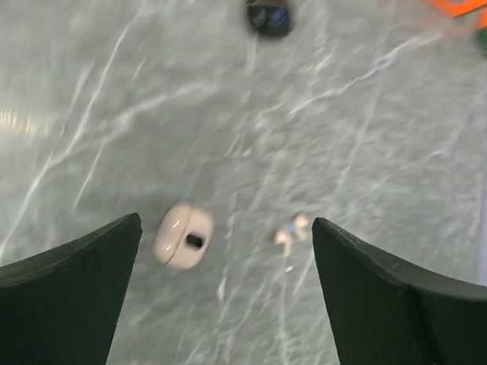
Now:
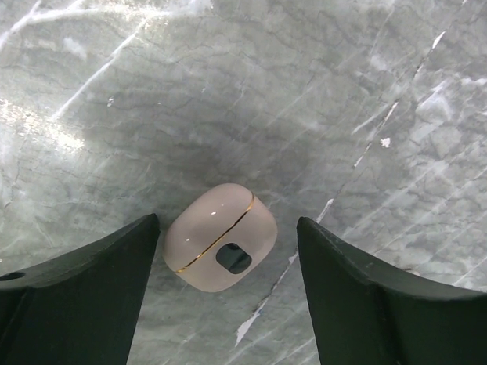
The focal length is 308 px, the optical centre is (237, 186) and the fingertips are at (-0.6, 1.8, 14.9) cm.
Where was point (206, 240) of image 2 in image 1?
[175, 239]
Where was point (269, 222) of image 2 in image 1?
[205, 217]
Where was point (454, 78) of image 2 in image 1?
[263, 110]
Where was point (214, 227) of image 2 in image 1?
[177, 231]
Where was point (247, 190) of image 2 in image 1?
[187, 205]
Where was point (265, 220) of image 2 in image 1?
[202, 217]
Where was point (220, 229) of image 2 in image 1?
[180, 230]
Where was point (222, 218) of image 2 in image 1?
[179, 223]
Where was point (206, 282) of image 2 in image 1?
[185, 262]
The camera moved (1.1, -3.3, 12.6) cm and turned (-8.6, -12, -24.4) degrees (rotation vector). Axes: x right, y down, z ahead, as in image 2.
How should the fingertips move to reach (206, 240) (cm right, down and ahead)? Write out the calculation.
Match in image 1: (175, 239)
Lens distortion: small
Without the rotation = (175, 239) rotated by (8.6, 12, 24.4) degrees = (233, 177)
Disparity in y = 177 - 240 = -63 px
Pixels from centre = 177 - 186 = -9 px
Depth = (focal length × move down - pixels from centre × move ahead) / disparity = (308 × (-3.3) - (-9) × 12.6) / (-63) = (-1016.4 - (-113.4)) / (-63) = -903 / (-63) = 14.3 cm
Right of the camera = (x - centre x) × depth / focal length = (206 - 237) × 14.3 / 308 = -1.4 cm
Down from the camera = (y - centre y) × depth / focal length = (240 - 186) × 14.3 / 308 = 2.5 cm
Offset = (right, down, depth) - fingertips = (-1.4, 2.5, 14.3) - (-0.6, 1.8, 14.9) = (-0.8, 0.7, -0.6) cm
Between the fingers? yes
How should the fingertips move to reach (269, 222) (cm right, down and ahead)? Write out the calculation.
Match in image 1: (205, 217)
Lens distortion: small
Without the rotation = (205, 217) rotated by (8.6, 12, 24.4) degrees = (268, 170)
Disparity in y = 170 - 222 = -52 px
Pixels from centre = 170 - 186 = -16 px
Depth = (focal length × move down - pixels from centre × move ahead) / disparity = (308 × (-3.3) - (-16) × 12.6) / (-52) = (-1016.4 - (-201.6)) / (-52) = -814.8 / (-52) = 15.7 cm
Right of the camera = (x - centre x) × depth / focal length = (269 - 237) × 15.7 / 308 = 1.6 cm
Down from the camera = (y - centre y) × depth / focal length = (222 - 186) × 15.7 / 308 = 1.8 cm
Offset = (right, down, depth) - fingertips = (1.6, 1.8, 15.7) - (-0.6, 1.8, 14.9) = (2.2, 0.0, 0.8) cm
Between the fingers? maybe
